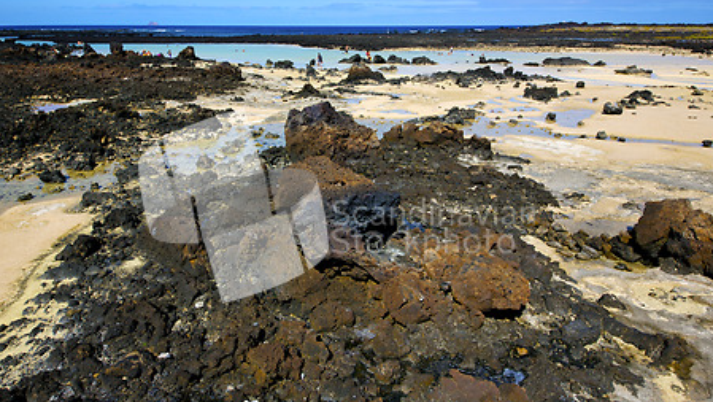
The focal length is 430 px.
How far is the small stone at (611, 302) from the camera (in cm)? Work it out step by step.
Edge pixels: (596, 301), (626, 307)
True size ≈ 39.0 cm
Size in pixels = sqrt((626 - 596)^2 + (307 - 301)^2) = 31 px
Depth = focal length * true size / size in pixels = 430 * 39.0 / 31 = 541.0 cm
